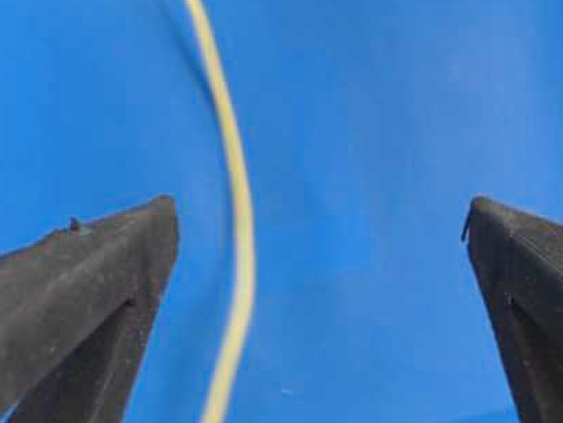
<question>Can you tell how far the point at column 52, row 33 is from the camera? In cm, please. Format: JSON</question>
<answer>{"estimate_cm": 26.3}</answer>
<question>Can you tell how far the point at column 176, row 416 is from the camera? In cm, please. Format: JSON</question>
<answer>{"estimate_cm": 26.0}</answer>
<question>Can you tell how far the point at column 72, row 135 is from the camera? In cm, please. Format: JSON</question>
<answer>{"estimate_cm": 26.1}</answer>
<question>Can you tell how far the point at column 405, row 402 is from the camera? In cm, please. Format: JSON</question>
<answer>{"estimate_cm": 27.3}</answer>
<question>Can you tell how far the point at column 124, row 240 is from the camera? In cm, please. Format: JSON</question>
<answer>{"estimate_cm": 12.6}</answer>
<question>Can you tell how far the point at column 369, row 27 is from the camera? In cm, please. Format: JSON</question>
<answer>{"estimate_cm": 28.2}</answer>
